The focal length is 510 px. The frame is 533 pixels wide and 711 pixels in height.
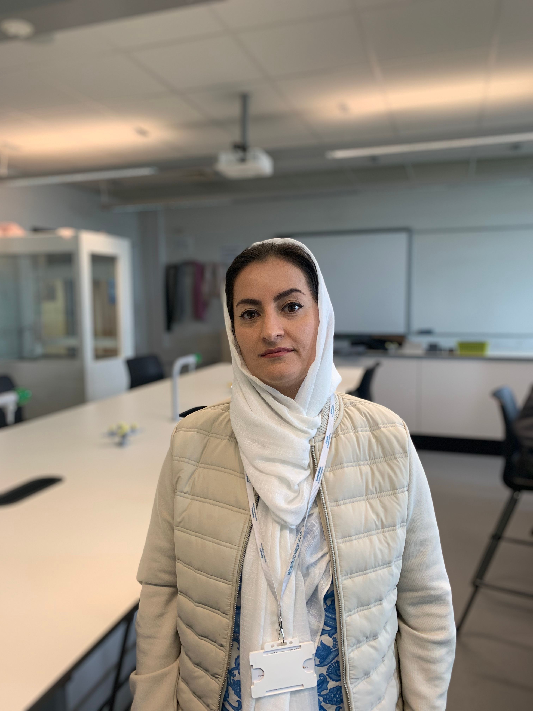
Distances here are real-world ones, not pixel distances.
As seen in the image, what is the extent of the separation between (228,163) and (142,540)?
145 inches

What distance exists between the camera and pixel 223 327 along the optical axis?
8000mm

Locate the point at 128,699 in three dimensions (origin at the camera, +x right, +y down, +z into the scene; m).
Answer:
(-0.52, 1.29, 1.91)

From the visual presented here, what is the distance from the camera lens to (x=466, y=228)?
21.6 feet

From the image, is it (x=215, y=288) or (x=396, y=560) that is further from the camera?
(x=215, y=288)

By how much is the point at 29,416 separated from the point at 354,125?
4631 millimetres

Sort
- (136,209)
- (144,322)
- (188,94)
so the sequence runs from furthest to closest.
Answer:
1. (144,322)
2. (136,209)
3. (188,94)

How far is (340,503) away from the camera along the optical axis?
0.90m

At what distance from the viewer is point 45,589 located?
1223mm

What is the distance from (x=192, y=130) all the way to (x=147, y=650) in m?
4.88

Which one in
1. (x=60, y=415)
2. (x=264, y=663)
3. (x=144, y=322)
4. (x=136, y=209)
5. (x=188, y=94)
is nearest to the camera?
(x=264, y=663)

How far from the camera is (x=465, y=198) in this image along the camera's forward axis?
6570mm

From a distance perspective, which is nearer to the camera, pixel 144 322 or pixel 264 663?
pixel 264 663

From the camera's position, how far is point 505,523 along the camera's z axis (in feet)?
7.79

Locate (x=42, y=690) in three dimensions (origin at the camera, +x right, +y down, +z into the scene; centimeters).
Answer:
(-40, 60, 91)

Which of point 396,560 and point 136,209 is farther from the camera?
point 136,209

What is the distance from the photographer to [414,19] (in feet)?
9.70

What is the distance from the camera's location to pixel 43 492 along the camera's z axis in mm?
1837

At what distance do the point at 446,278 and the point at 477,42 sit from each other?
147 inches

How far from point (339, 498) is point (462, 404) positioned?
4.48m

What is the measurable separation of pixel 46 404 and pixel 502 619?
486cm

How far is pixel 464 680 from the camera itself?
2.09 meters

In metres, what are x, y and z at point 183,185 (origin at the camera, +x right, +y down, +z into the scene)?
(-1.25, -2.54, 7.64)
